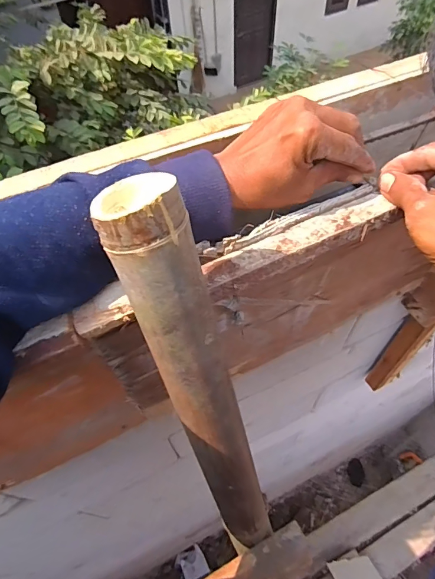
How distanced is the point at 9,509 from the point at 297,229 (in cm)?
61.2

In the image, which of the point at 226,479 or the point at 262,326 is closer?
the point at 226,479

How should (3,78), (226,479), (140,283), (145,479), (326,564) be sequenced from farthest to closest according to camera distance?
(3,78), (326,564), (145,479), (226,479), (140,283)

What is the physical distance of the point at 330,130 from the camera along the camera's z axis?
284mm

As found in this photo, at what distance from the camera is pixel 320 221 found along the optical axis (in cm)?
33.4

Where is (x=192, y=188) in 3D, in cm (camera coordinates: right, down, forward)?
(-1.9, -7.7, 29.8)

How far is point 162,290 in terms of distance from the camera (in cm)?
23.8

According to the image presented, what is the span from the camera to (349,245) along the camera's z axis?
1.382 ft

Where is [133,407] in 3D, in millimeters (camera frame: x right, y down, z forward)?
(-106, 148, 493)

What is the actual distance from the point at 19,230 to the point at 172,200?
0.351 feet

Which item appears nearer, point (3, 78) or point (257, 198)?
point (257, 198)

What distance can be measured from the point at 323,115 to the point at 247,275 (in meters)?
0.134

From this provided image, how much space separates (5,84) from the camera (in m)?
2.211

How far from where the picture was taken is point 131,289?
0.242 m

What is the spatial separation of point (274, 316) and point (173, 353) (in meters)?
0.216

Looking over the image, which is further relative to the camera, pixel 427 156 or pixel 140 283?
pixel 427 156

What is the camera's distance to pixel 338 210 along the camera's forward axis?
34.0cm

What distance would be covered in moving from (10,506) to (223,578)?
350 mm

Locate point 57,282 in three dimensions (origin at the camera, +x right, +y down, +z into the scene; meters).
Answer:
(-0.108, -0.005, 0.264)

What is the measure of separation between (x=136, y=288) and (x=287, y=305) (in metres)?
0.251

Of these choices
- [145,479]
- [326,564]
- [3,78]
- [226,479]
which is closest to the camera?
[226,479]

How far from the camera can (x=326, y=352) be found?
0.720 meters

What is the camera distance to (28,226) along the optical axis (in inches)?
9.92
